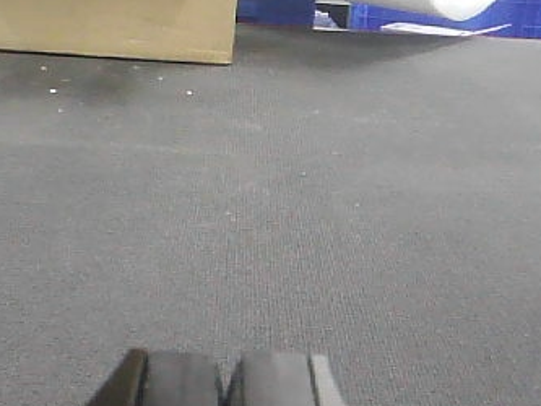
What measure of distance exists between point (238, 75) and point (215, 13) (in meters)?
0.089

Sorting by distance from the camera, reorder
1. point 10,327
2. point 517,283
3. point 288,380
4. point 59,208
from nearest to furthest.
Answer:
1. point 288,380
2. point 10,327
3. point 517,283
4. point 59,208

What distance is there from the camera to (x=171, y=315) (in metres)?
0.406

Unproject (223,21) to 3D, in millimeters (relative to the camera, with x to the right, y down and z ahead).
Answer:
(-58, -220, 983)

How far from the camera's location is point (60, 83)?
0.842 metres

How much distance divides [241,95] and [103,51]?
212 mm

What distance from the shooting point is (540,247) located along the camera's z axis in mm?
539

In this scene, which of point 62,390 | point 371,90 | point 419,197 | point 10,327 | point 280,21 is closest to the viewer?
point 62,390

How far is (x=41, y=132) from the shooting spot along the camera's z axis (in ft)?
2.259

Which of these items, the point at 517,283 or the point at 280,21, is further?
the point at 280,21

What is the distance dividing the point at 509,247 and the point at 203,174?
228mm

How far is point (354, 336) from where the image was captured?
0.405 m

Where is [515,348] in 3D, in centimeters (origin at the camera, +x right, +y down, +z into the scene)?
(12.2, 7.3, 41.1)

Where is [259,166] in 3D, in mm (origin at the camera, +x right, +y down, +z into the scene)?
(-9, -30, 649)

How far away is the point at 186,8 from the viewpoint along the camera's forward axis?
0.970m

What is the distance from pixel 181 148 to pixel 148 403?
58.4 cm

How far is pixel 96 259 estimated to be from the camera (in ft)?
1.512

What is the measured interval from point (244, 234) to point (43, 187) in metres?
0.156

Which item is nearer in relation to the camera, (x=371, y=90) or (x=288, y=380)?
(x=288, y=380)

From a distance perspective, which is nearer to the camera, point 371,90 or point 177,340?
point 177,340

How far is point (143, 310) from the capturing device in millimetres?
409

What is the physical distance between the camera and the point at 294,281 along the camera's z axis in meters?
0.457

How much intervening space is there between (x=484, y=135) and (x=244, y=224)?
354 millimetres
